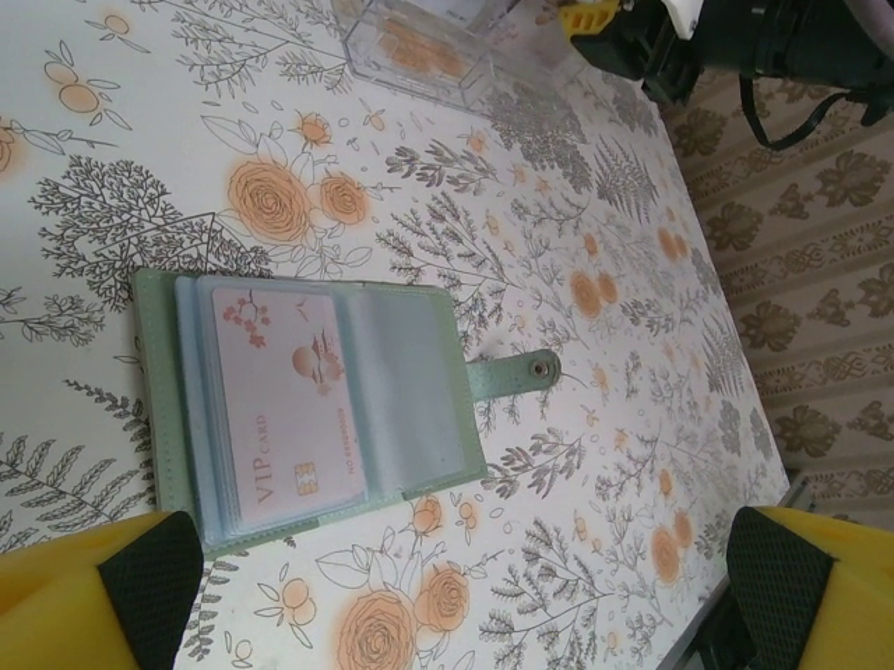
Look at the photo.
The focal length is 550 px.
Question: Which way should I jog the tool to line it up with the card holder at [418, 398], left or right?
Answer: left

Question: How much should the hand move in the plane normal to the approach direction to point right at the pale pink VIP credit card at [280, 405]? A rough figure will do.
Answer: left: 68 mm / down: 44 mm

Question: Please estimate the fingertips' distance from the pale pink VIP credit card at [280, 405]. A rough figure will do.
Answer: 134 mm

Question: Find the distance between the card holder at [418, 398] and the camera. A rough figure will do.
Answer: 263 mm

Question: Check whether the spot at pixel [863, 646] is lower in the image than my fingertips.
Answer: yes

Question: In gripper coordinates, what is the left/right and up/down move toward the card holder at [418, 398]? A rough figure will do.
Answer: left: 18 mm / down: 70 mm

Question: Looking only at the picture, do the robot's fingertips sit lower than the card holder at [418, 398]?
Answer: yes

